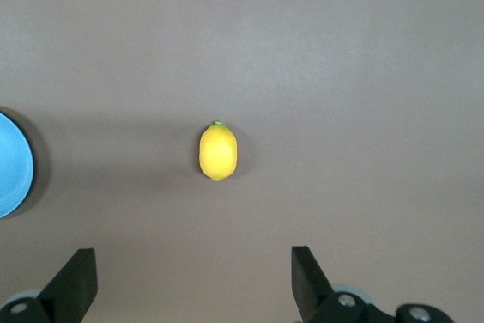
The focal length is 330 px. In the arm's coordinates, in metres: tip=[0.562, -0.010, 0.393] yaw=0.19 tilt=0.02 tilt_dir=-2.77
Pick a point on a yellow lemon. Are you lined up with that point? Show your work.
Yellow lemon: pixel (218, 150)
Where the gripper would land: (210, 142)
Error right in the picture ≈ 0.012 m
Error up in the picture ≈ -0.011 m
Picture right, in the arm's axes = (cos(yaw), sin(yaw)) = (cos(0.19), sin(0.19)) = (0.982, 0.189)
Picture up, in the arm's axes = (-sin(yaw), cos(yaw)) = (-0.189, 0.982)
Move = error right · picture right + error up · picture up = 0.012 · (0.982, 0.189) + (-0.011) · (-0.189, 0.982) = (0.014, -0.009) m
Goal = tip + move = (0.562, -0.010) + (0.014, -0.009) = (0.576, -0.019) m
Distance to move = √(0.014² + (-0.009)²) = 0.017 m
Lined up (within 0.02 m)? 0.017 < 0.02, so yes
